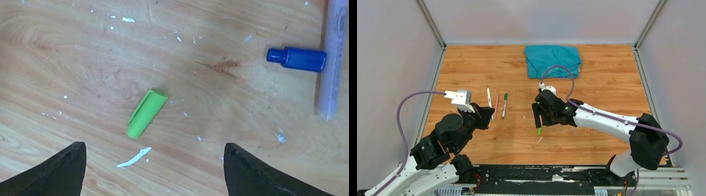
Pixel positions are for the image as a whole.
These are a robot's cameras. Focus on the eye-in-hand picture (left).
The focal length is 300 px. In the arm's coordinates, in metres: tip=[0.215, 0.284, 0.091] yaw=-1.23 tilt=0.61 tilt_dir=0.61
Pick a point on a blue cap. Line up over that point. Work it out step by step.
Blue cap: at (296, 59)
Going straight down, the gripper lands at: (166, 108)
Gap right in the picture ≈ 0.083 m
Gap up in the picture ≈ 0.040 m
Picture right, in the arm's axes = (cos(yaw), sin(yaw)) = (cos(-1.23), sin(-1.23)) = (0.334, -0.942)
Picture up, in the arm's axes = (-sin(yaw), cos(yaw)) = (0.942, 0.334)
Move = gap right * picture right + gap up * picture up = 0.083 * (0.334, -0.942) + 0.040 * (0.942, 0.334) = (0.065, -0.065) m
Goal = tip + move = (0.215, 0.284) + (0.065, -0.065) = (0.280, 0.219) m
Length of the move = sqrt(0.065^2 + (-0.065)^2) = 0.092 m
Lined up to begin with (within 0.02 m)? 0.092 >= 0.02, so no
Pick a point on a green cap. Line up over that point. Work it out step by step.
Green cap: at (145, 113)
Going straight down, the gripper lands at: (166, 108)
Gap right in the picture ≈ -0.014 m
Gap up in the picture ≈ -0.003 m
Picture right, in the arm's axes = (cos(yaw), sin(yaw)) = (cos(-1.23), sin(-1.23)) = (0.334, -0.942)
Picture up, in the arm's axes = (-sin(yaw), cos(yaw)) = (0.942, 0.334)
Move = gap right * picture right + gap up * picture up = -0.014 * (0.334, -0.942) + (-0.003) * (0.942, 0.334) = (-0.008, 0.012) m
Goal = tip + move = (0.215, 0.284) + (-0.008, 0.012) = (0.207, 0.296) m
Length of the move = sqrt((-0.008)^2 + 0.012^2) = 0.014 m
Lined up to begin with (within 0.02 m)? 0.014 < 0.02, so yes
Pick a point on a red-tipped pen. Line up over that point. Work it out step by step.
Red-tipped pen: at (334, 52)
Going straight down, the gripper lands at: (166, 108)
Gap right in the picture ≈ 0.105 m
Gap up in the picture ≈ 0.044 m
Picture right, in the arm's axes = (cos(yaw), sin(yaw)) = (cos(-1.23), sin(-1.23)) = (0.334, -0.942)
Picture up, in the arm's axes = (-sin(yaw), cos(yaw)) = (0.942, 0.334)
Move = gap right * picture right + gap up * picture up = 0.105 * (0.334, -0.942) + 0.044 * (0.942, 0.334) = (0.077, -0.084) m
Goal = tip + move = (0.215, 0.284) + (0.077, -0.084) = (0.292, 0.200) m
Length of the move = sqrt(0.077^2 + (-0.084)^2) = 0.114 m
Lined up to begin with (within 0.02 m)? 0.114 >= 0.02, so no
